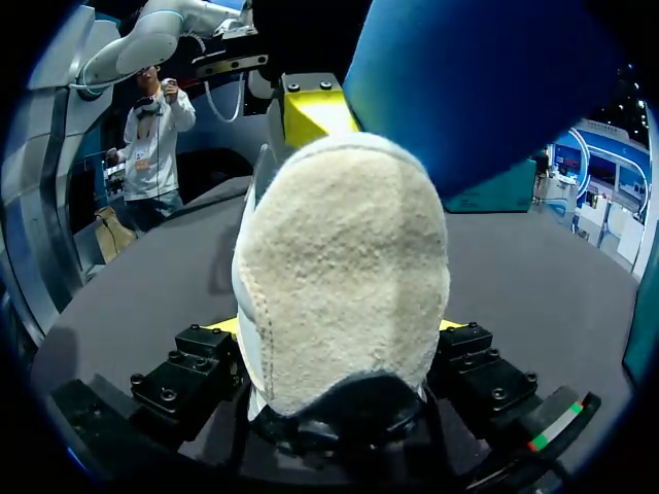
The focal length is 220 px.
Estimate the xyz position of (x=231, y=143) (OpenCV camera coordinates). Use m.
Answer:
(-1.219, -1.107, 2.204)

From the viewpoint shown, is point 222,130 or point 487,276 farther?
point 222,130

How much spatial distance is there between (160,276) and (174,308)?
7.6 cm

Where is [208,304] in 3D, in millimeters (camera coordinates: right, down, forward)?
(-113, 60, 166)

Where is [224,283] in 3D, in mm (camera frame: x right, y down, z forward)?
(-109, 46, 195)

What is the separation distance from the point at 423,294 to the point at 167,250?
1.118ft

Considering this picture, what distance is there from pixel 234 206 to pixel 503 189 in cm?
60.9

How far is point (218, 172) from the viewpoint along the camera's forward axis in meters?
2.260

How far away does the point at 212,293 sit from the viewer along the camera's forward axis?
0.587 feet

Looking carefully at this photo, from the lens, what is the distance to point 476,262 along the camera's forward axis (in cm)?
22.0

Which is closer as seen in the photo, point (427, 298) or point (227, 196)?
point (427, 298)

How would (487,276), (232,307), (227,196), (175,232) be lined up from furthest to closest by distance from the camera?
1. (227,196)
2. (175,232)
3. (487,276)
4. (232,307)

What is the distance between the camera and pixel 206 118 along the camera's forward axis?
2075 mm

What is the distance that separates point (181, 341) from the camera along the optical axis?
0.207 feet

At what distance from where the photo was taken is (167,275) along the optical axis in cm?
20.0

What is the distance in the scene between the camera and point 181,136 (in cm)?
207.7

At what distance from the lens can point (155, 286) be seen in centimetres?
17.8

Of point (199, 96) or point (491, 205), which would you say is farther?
point (199, 96)

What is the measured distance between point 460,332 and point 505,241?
292mm

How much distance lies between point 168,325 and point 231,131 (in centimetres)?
266.5

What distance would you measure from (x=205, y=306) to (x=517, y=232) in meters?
0.476

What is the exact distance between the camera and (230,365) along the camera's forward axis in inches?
2.68

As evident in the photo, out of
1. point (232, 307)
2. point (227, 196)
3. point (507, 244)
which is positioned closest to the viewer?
point (232, 307)
